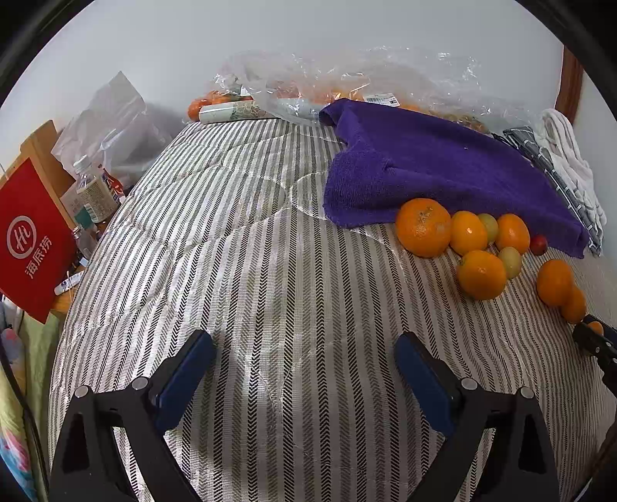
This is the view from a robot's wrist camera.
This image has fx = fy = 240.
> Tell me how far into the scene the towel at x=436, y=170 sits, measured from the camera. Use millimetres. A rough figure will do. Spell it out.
Two hundred sixteen millimetres.
